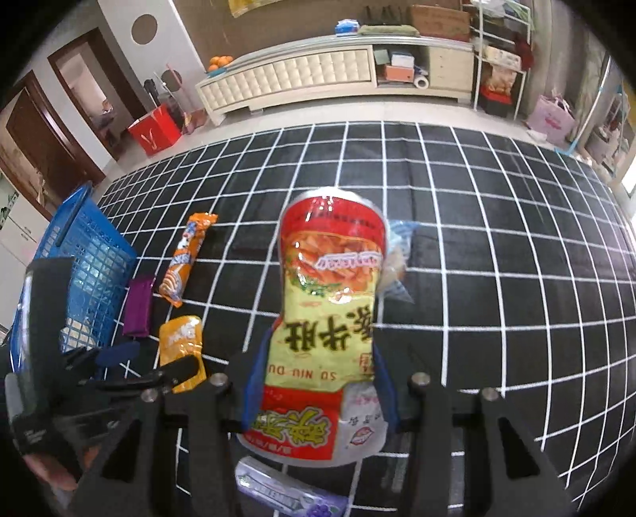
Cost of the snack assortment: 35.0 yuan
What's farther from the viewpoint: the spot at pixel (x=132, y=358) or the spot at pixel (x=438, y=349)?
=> spot at pixel (x=132, y=358)
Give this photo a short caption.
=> Gripper with snacks on a checked surface
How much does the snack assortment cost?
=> The snack assortment costs 35.0 yuan.
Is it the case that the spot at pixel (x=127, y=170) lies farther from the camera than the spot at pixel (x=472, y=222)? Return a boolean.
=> true
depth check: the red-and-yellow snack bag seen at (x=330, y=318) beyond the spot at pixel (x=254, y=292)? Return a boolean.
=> false
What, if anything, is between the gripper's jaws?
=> A large red and yellow snack bag with Chinese writing is between the jaws.
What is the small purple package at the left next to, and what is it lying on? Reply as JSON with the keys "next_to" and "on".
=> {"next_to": "blue plastic basket", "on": "black surface with white grid lines"}
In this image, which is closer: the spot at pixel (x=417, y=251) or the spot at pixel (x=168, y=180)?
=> spot at pixel (x=417, y=251)
